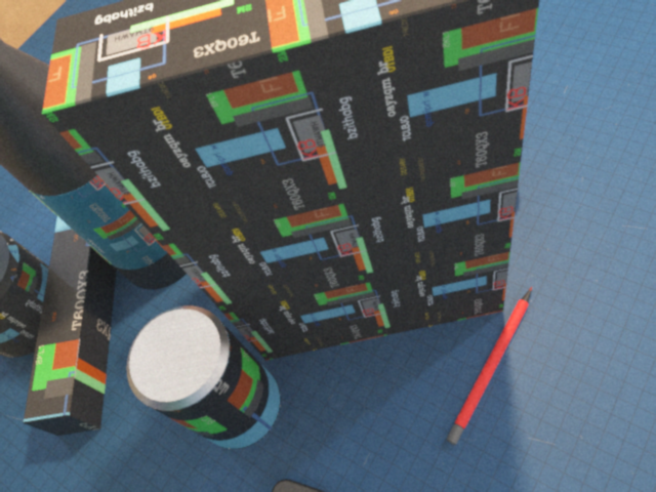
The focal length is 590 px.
the depth at the can located at [203, 377] in mm? Digits only.
347
Measure how far the pen located at [488, 370] and the box located at [72, 338] are from each other. In mm, please. Digits only.
321
What's the depth to the box located at [72, 338] in mm? Digits only.
470
Which is nearer to us in this shot, the pen located at [488, 370] or the spot at [36, 263]?
pen located at [488, 370]
How much larger is the depth of the spot at [35, 359] than that of the spot at [163, 204] in mm? Digits only.
182
How far away does the spot at [570, 296] sit from the point where this was shot in mm? Digits only.
451
Looking at this photo, is the spot at [538, 378] or the spot at [569, 160] farther from where the picture was taken?
spot at [569, 160]
